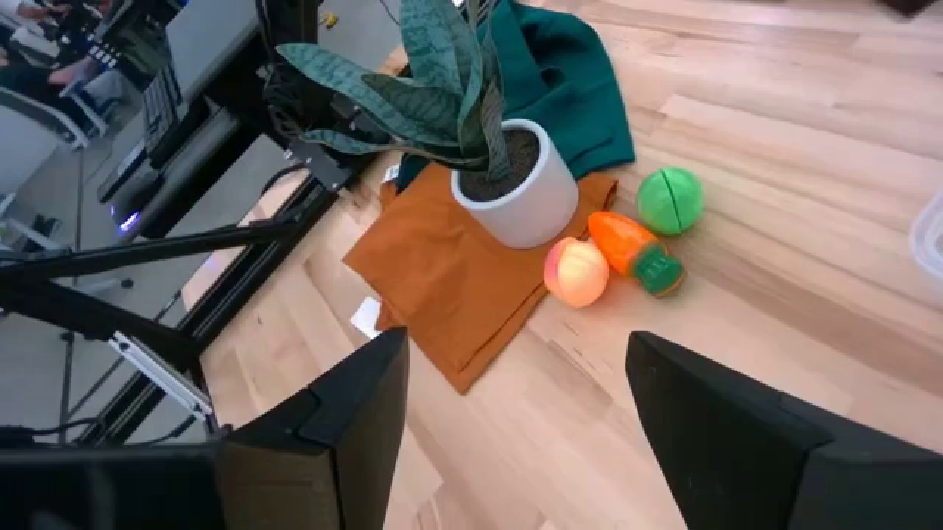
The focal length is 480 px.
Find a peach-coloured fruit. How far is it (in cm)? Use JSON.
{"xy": [573, 273], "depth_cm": 36.2}
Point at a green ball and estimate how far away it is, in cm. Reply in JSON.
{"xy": [671, 199], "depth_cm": 34.9}
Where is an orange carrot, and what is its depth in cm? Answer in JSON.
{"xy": [631, 242], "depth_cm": 35.6}
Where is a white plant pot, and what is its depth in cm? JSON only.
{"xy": [514, 186], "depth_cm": 40.0}
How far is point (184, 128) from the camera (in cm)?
91.1
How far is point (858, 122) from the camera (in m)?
0.346
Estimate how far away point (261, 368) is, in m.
0.576
